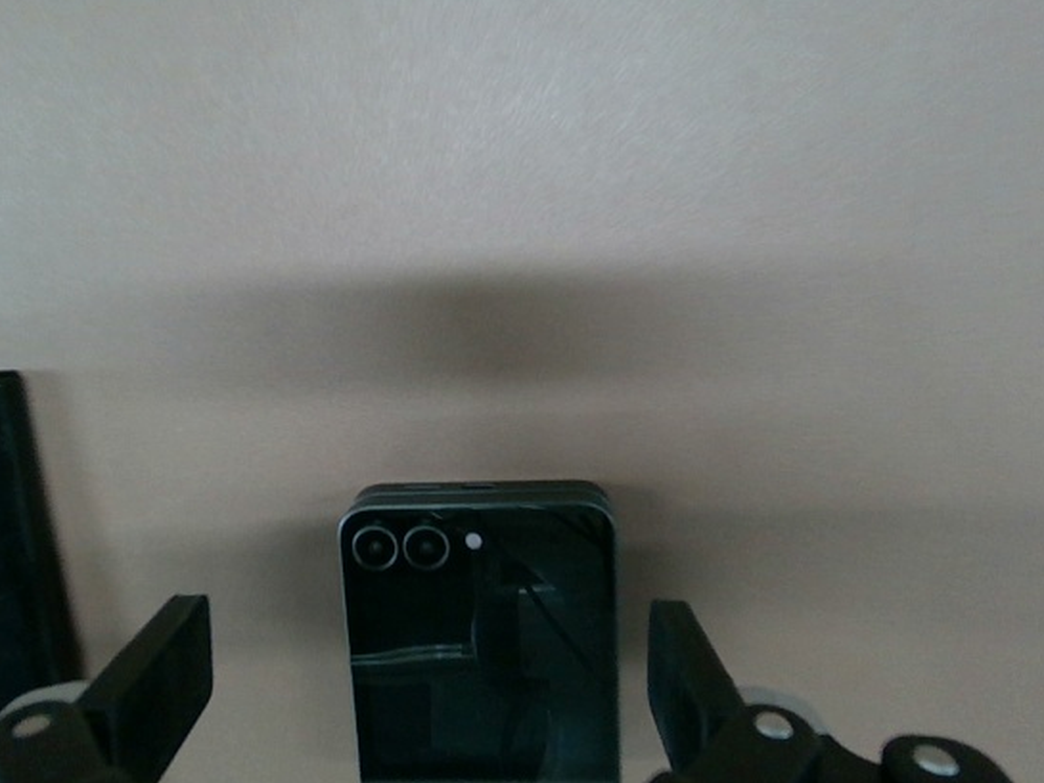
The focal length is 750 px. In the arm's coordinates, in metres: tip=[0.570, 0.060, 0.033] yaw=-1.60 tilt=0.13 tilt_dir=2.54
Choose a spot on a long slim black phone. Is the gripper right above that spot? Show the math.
Long slim black phone: pixel (479, 584)
Spot straight below the gripper: (443, 570)
Error right in the image ≈ 0.009 m
Error up in the image ≈ -0.004 m
Image right, in the arm's axes = (cos(yaw), sin(yaw)) = (cos(-1.60), sin(-1.60)) = (-0.029, -1.000)
Image up, in the arm's axes = (-sin(yaw), cos(yaw)) = (1.000, -0.029)
Move = error right × image right + error up × image up = 0.009 × (-0.029, -1.000) + (-0.004) × (1.000, -0.029) = (-0.004, -0.009) m
Goal = tip + move = (0.570, 0.060) + (-0.004, -0.009) = (0.566, 0.051) m
Length of the move = √((-0.004)² + (-0.009)²) = 0.010 m
Lined up (within 0.02 m)? 0.010 < 0.02, so yes
